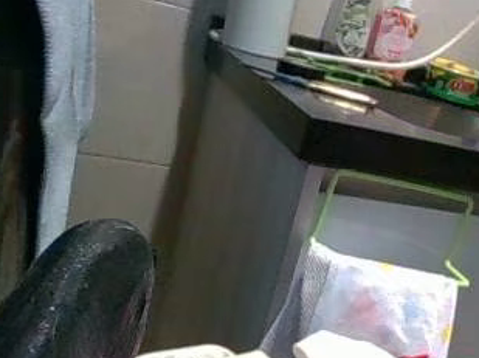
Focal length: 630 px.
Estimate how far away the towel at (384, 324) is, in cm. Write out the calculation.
Actual size ≈ 16.6 cm
Edges: (288, 299), (448, 342)
Size in the image = √((448 - 288)² + (342 - 299)²) = 166 px
Depth = focal length × actual size / size in the image = 630 × 16.6 / 166 = 63.0 cm
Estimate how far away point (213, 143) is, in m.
1.011
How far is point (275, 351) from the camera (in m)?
0.650
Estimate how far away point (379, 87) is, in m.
1.074
